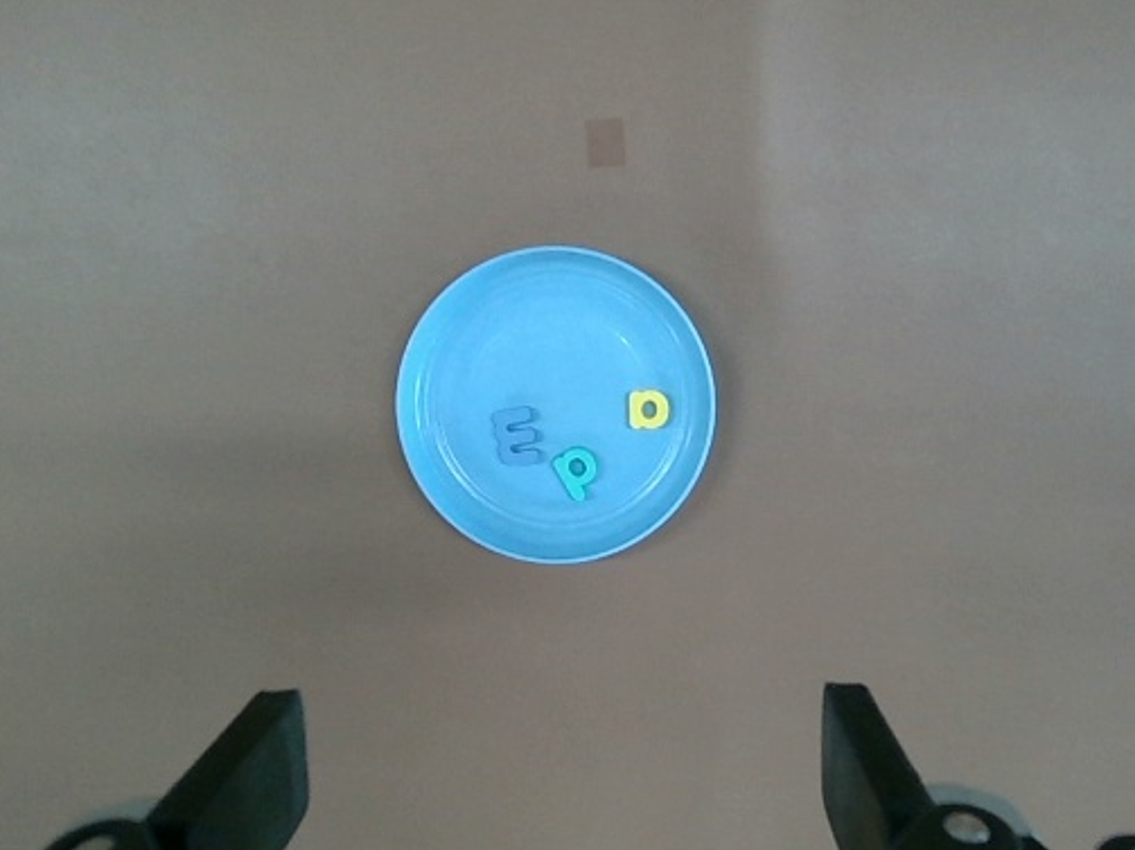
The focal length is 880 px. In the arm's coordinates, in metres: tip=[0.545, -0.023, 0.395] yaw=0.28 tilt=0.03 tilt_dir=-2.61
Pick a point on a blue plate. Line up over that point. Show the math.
Blue plate: at (553, 386)
Spot straight below the gripper: (624, 412)
Gap right in the picture ≈ -0.044 m
Gap up in the picture ≈ 0.017 m
Picture right, in the arm's axes = (cos(yaw), sin(yaw)) = (cos(0.28), sin(0.28)) = (0.961, 0.276)
Picture up, in the arm's axes = (-sin(yaw), cos(yaw)) = (-0.276, 0.961)
Move = gap right · picture right + gap up · picture up = -0.044 · (0.961, 0.276) + 0.017 · (-0.276, 0.961) = (-0.047, 0.004) m
Goal = tip + move = (0.545, -0.023) + (-0.047, 0.004) = (0.498, -0.019) m
Length of the move = √((-0.047)² + 0.004²) = 0.047 m
Lined up before moving (within 0.02 m)? 0.047 ≥ 0.02, so no
